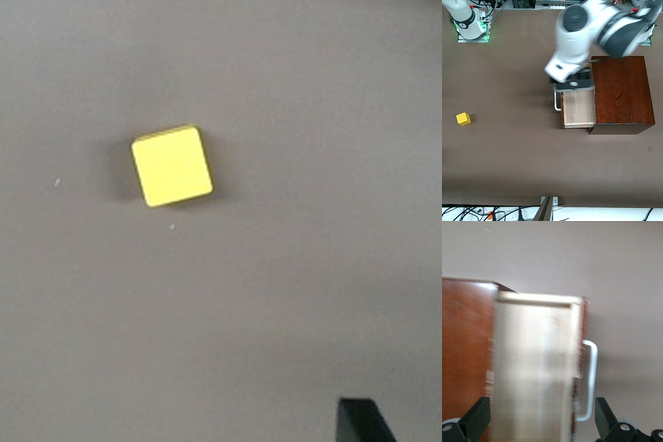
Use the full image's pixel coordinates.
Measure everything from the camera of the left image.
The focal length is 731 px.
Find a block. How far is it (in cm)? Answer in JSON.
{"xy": [170, 164], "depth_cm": 53.5}
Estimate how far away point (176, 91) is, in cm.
57.9
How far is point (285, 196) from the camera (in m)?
0.59
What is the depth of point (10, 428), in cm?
60.6
